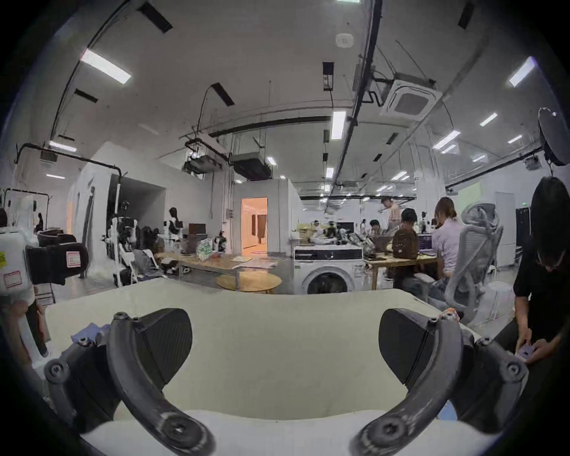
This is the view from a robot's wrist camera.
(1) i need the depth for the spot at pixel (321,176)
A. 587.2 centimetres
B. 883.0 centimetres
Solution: B
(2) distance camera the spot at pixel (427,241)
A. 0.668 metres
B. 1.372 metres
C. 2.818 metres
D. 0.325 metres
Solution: B
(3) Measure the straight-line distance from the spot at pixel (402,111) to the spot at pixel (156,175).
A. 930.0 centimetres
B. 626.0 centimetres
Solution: B
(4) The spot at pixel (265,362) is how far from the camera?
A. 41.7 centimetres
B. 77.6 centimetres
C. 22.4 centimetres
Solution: A
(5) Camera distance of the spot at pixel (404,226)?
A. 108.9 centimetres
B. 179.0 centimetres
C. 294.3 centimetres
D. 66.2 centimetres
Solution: B
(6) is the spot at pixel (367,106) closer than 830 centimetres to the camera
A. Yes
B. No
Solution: A
